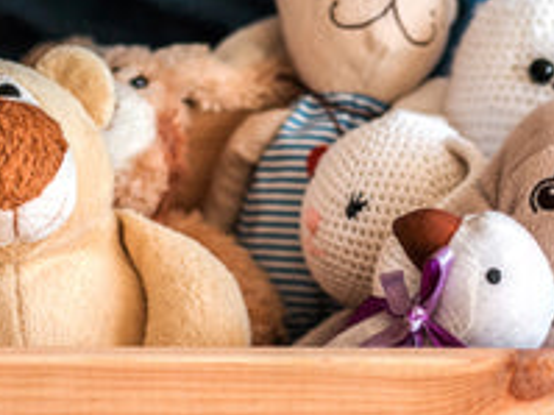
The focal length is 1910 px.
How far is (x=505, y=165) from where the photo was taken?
31.3 inches

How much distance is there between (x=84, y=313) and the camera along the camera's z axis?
2.48 feet

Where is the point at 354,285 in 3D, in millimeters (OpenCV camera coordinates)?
(33, 33, 815)

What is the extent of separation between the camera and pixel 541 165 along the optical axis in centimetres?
77

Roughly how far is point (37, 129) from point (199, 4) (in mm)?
348

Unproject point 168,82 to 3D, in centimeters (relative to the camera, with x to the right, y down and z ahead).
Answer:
(-5, -6, 92)

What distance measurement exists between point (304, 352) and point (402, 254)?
9 cm

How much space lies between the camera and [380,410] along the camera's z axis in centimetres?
66

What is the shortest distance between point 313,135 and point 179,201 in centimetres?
8

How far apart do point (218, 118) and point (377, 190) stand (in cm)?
15

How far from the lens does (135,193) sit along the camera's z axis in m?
0.86

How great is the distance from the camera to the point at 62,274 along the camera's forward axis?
2.46 feet

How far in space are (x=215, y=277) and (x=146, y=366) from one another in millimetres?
121

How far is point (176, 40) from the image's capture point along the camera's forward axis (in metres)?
1.07

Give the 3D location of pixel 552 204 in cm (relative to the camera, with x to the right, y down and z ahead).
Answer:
(11, 0, 75)

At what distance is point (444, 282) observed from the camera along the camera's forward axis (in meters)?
0.70

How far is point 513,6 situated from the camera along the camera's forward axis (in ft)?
2.88

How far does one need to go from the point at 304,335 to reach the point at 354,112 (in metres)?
0.12
